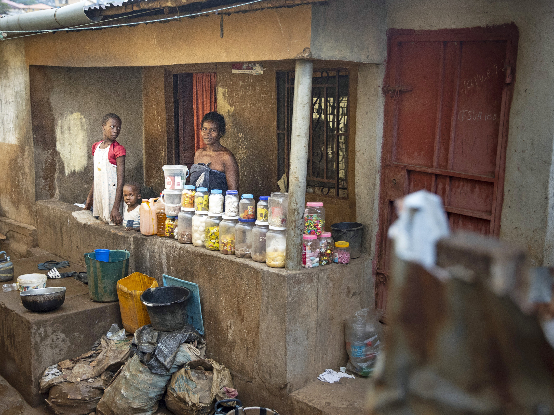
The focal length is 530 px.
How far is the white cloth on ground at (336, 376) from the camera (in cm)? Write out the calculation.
Opposite edges: (322, 381), (352, 374)
Physical span ≈ 27.1 cm
Apparent span = √((352 - 322)² + (381 - 374)²) = 31 px
Depth = focal length · physical span / apparent span = 530 · 27.1 / 31 = 463.3 cm
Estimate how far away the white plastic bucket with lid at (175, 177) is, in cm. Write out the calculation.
Opposite edges: (164, 173), (188, 173)
Physical span ≈ 25.6 cm
Apparent span = 188 - 164 = 24 px
Depth = focal length · physical span / apparent span = 530 · 25.6 / 24 = 565.3 cm
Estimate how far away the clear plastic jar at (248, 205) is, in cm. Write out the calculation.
Opposite edges: (247, 194), (247, 219)
Physical span ≈ 23.0 cm
Apparent span = 219 - 194 = 25 px
Depth = focal length · physical span / apparent span = 530 · 23.0 / 25 = 487.6 cm
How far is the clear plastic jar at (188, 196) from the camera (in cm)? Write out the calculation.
Opposite edges: (188, 185), (187, 208)
Physical span ≈ 23.3 cm
Apparent span = √((188 - 187)² + (208 - 185)²) = 23 px
Depth = focal length · physical span / apparent span = 530 · 23.3 / 23 = 536.9 cm
